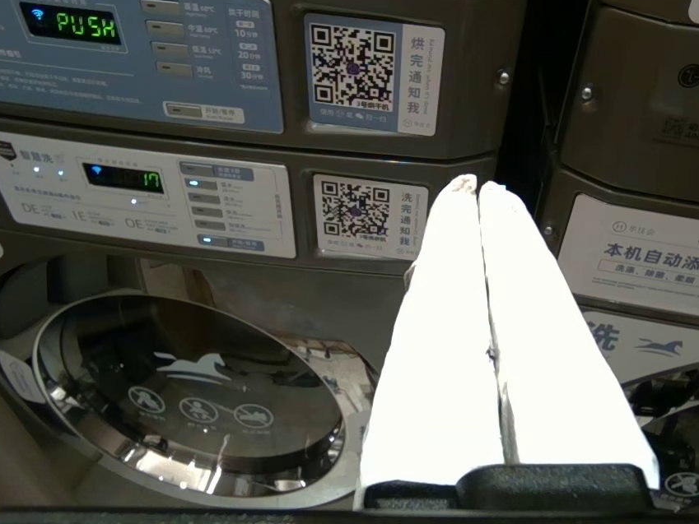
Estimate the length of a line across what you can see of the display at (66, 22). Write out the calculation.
True size ≈ 6.7 cm
Edge pixels: (25, 18), (118, 28)
Size in pixels = √((118 − 25)² + (28 − 18)²) = 94 px
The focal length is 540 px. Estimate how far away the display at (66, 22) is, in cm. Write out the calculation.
Depth = focal length × true size / size in pixels = 540 × 6.7 / 94 = 38.5 cm
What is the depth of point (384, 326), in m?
0.57
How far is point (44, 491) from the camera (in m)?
1.03
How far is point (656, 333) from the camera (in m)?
0.51
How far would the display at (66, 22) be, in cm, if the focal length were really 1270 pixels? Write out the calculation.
Depth = focal length × true size / size in pixels = 1270 × 6.7 / 94 = 90.5 cm
